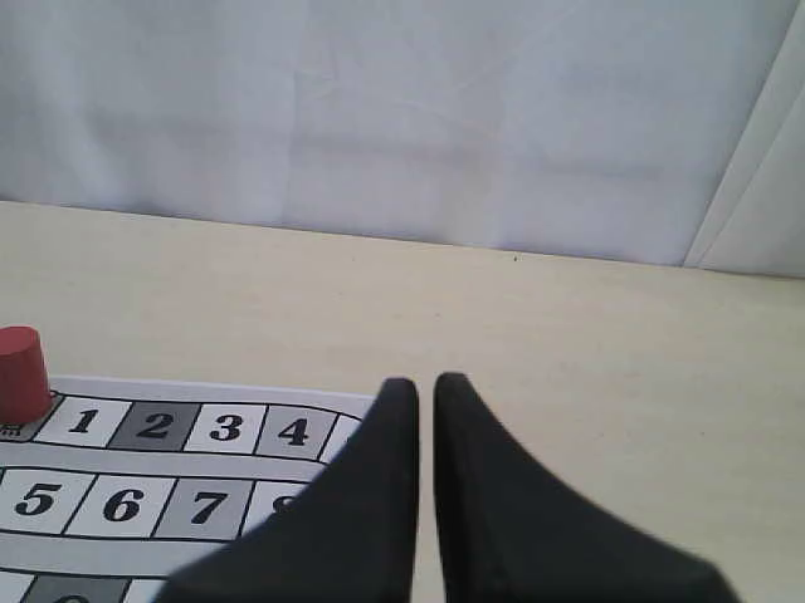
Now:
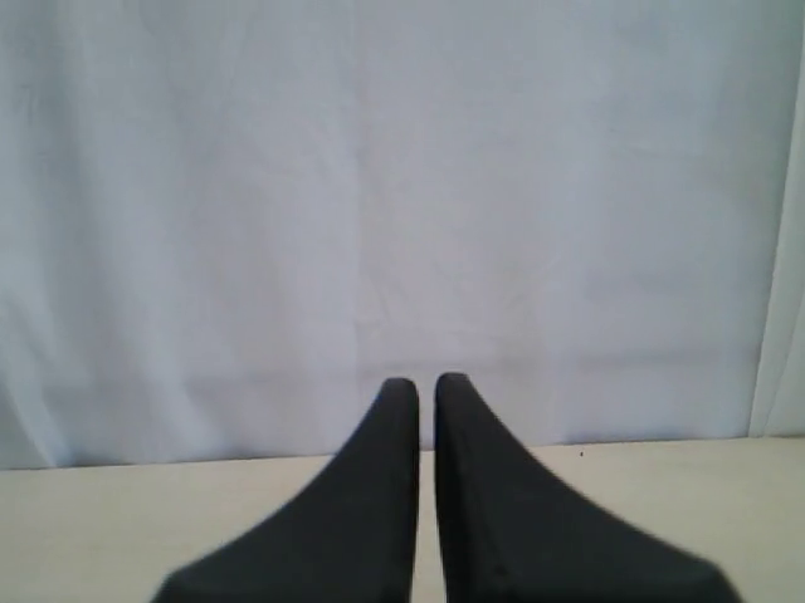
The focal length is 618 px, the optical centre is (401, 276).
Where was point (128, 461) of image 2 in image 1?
[16, 198]
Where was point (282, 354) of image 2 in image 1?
[205, 100]
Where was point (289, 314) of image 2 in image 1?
[218, 50]
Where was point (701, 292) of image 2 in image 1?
[681, 104]
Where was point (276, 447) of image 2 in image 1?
[189, 208]
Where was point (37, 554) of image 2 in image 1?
out of view
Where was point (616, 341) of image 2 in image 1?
[579, 146]
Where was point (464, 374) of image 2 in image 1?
[410, 159]
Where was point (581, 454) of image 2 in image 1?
[516, 259]
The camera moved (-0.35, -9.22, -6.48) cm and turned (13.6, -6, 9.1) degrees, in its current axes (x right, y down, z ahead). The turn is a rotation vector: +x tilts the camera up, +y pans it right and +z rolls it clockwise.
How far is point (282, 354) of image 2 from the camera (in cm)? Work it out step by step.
Match in image 1: (205, 100)
Lens distortion: small
With the camera's turn undone = (205, 100) rotated by (-13.6, 6, -9.1) degrees = (267, 279)
Shift in y = 279 - 354 = -75 px
Pixels from centre = 279 - 276 = 3 px
Depth = (focal length · move down - pixels from centre · move ahead) / shift = (618 · (-9.22) - 3 · (-6.48)) / (-75) = (-5697.96 - (-19.44)) / (-75) = -5678.52 / (-75) = 75.7 cm
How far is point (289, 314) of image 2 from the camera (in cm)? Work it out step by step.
Match in image 1: (218, 50)
Lens distortion: small
With the camera's turn undone = (218, 50) rotated by (-13.6, 6, -9.1) degrees = (274, 233)
Shift in y = 233 - 314 = -81 px
Pixels from centre = 233 - 276 = -43 px
Depth = (focal length · move down - pixels from centre · move ahead) / shift = (618 · (-9.22) - (-43) · (-6.48)) / (-81) = (-5697.96 - 278.64) / (-81) = -5976.6 / (-81) = 73.8 cm
